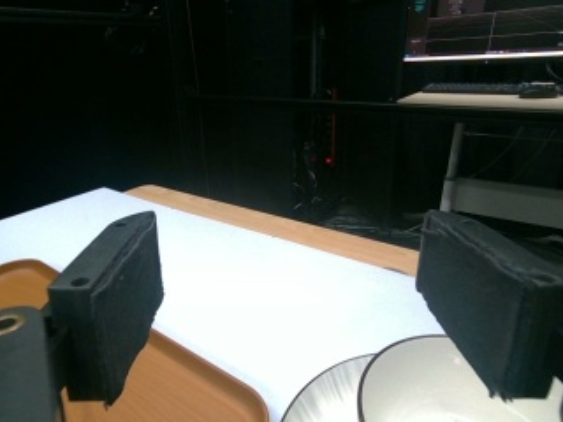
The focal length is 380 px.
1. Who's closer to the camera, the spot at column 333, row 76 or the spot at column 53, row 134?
the spot at column 53, row 134
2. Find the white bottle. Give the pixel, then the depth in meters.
I can't spot any white bottle.
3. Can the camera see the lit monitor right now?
yes
